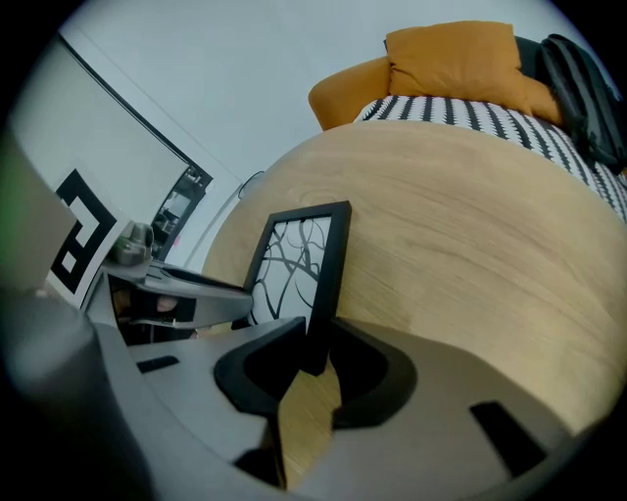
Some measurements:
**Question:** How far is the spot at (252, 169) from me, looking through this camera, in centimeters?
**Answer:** That's 85.5 cm.

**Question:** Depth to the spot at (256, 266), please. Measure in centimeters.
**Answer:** 16.1 cm.

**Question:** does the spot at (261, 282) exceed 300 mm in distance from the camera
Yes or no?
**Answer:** no

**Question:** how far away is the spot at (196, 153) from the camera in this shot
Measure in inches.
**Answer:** It's about 24.2 in away.

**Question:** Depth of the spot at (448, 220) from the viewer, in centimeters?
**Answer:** The depth is 9.6 cm.

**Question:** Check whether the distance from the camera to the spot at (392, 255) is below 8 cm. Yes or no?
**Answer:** no

